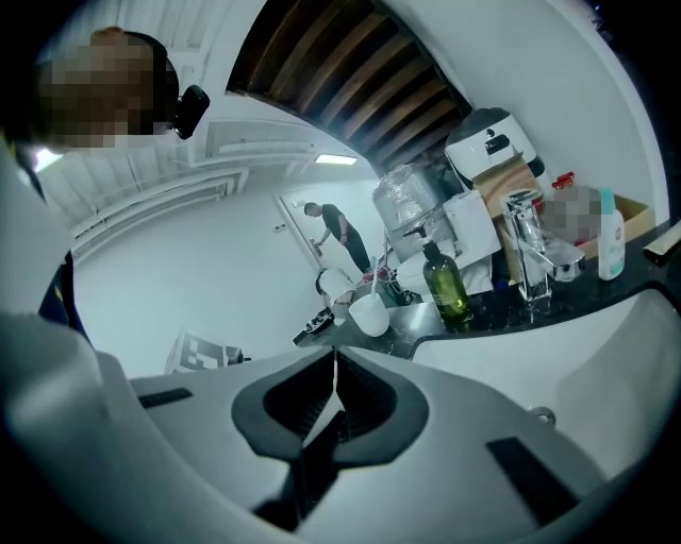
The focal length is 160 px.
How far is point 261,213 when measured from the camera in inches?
84.43

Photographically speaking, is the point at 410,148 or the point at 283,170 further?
the point at 283,170

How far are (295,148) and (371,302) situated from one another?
2.64m

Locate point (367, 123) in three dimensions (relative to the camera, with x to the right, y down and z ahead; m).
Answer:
(0.314, -1.592, 1.396)

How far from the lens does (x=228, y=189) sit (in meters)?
1.78

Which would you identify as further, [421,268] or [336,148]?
[336,148]

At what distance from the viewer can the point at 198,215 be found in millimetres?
1588

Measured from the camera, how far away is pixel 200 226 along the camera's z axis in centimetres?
158.3

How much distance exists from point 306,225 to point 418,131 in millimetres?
2045

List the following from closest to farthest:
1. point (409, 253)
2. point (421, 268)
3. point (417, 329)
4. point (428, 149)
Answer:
point (417, 329)
point (421, 268)
point (409, 253)
point (428, 149)

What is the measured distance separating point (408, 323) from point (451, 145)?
1171mm

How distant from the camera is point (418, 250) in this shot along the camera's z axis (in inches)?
48.11

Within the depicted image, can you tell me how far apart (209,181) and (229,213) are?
496mm

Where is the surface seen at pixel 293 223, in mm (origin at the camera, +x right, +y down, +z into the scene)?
(-723, -704, 2424)

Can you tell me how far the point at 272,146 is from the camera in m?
1.66

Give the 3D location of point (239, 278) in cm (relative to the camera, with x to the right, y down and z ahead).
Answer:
(-119.5, 12.9, 175.5)

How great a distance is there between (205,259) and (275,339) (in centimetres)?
126.4

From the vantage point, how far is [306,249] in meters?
2.46

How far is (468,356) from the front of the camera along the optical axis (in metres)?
0.20

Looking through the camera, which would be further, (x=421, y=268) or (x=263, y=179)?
(x=263, y=179)

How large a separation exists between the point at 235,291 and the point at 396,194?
1.94 meters

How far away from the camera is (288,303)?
2.04 metres

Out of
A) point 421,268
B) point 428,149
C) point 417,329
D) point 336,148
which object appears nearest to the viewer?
point 417,329
